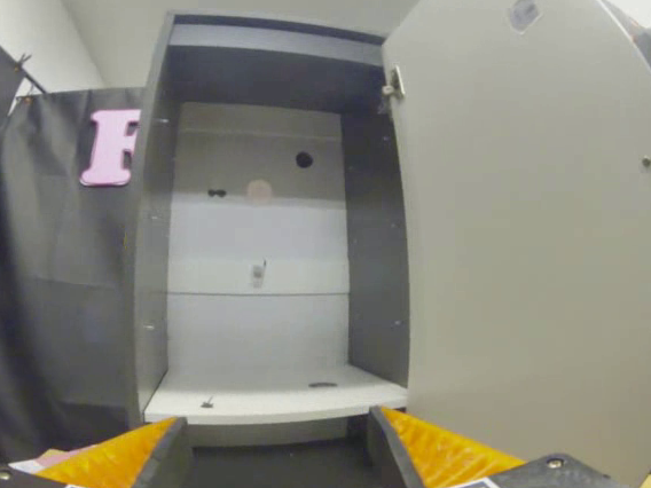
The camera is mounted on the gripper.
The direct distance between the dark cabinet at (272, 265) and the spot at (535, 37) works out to 541 millimeters.
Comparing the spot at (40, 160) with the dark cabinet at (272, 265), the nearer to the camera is the dark cabinet at (272, 265).
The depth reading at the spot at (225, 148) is 622 millimeters.
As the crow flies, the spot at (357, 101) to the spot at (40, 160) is 883 millimeters.
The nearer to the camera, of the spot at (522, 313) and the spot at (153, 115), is the spot at (522, 313).
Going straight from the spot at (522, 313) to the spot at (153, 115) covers 438 millimeters.
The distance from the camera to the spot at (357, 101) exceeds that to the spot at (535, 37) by 390 millimeters.
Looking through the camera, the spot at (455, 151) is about 361 millimeters away.
